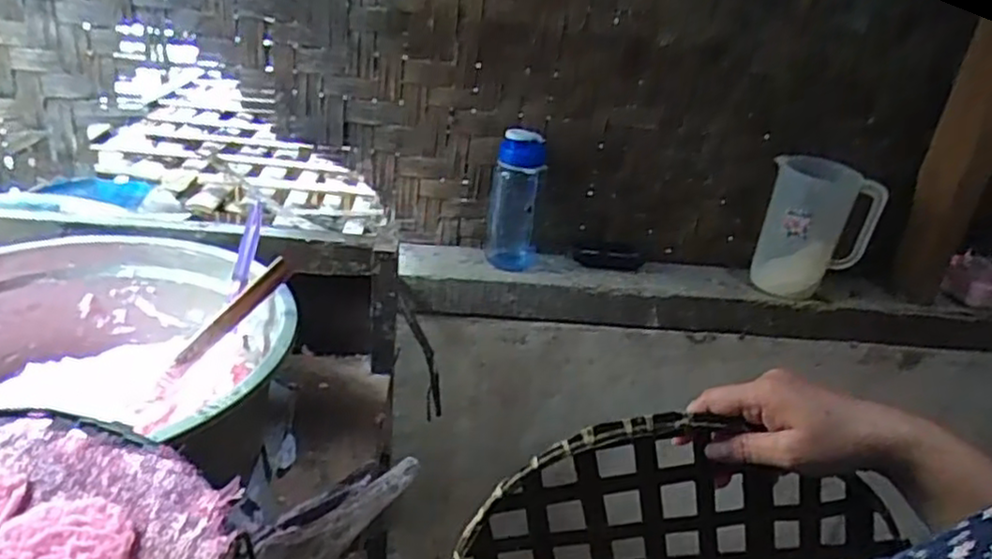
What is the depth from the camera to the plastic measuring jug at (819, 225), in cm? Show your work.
Edge pixels: (827, 158), (795, 299)
Actual span parallel to the image plane ≈ 20.5 cm
Span in the image = √((827 - 795)² + (299 - 158)²) = 145 px
Focal length ≈ 710 px
Distance from the camera = focal length · actual span / span in the image = 710 · 20.5 / 145 = 100.4 cm
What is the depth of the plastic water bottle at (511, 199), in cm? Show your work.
Edge pixels: (525, 128), (504, 270)
Actual span parallel to the image plane ≈ 20.5 cm
Span in the image = √((525 - 504)² + (270 - 128)²) = 144 px
Distance from the camera = focal length · actual span / span in the image = 710 · 20.5 / 144 = 101.1 cm
